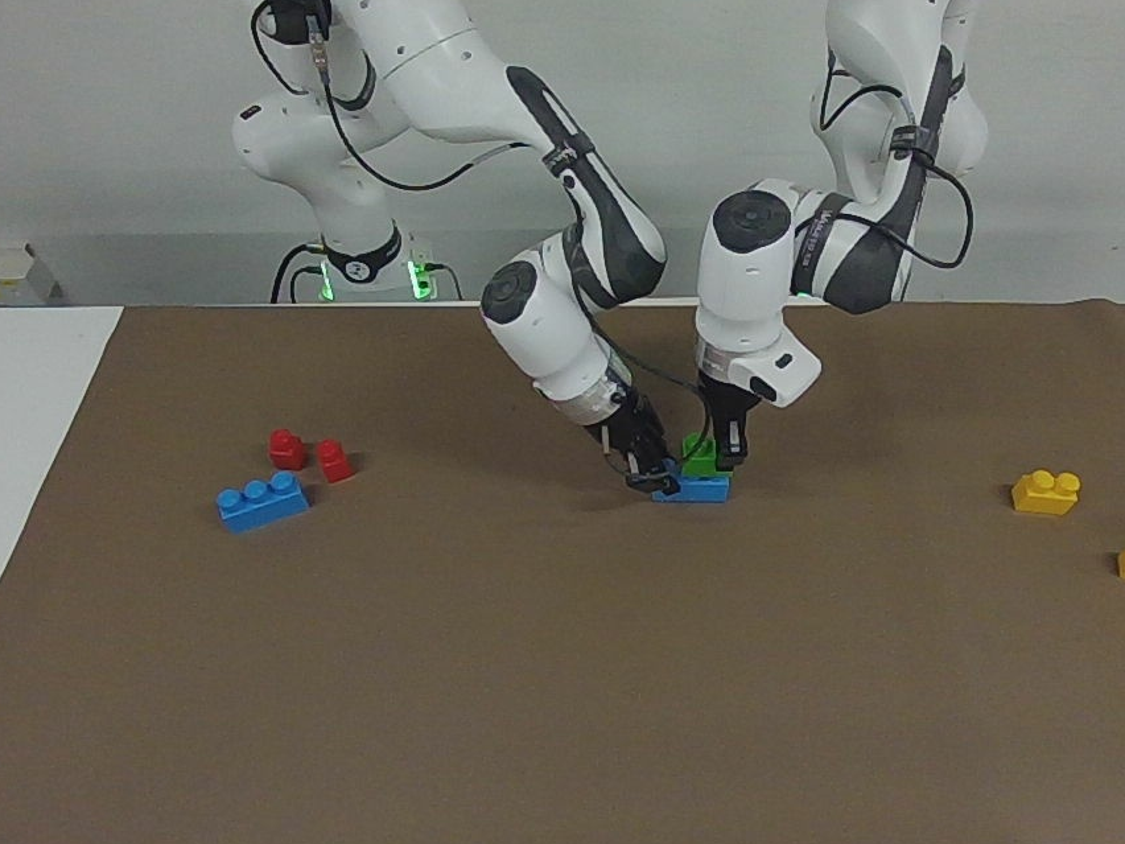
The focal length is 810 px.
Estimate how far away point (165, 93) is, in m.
1.589
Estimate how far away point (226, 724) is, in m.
0.865
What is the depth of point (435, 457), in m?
1.074
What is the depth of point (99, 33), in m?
1.491
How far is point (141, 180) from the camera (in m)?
1.740
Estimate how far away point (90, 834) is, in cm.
80.2
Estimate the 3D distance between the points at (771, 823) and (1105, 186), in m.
1.746
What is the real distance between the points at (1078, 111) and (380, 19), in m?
1.565
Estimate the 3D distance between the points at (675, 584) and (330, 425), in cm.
51.6
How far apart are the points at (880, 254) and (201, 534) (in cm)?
84.1
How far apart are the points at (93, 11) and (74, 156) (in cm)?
33.7
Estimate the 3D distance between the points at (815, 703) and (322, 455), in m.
0.666
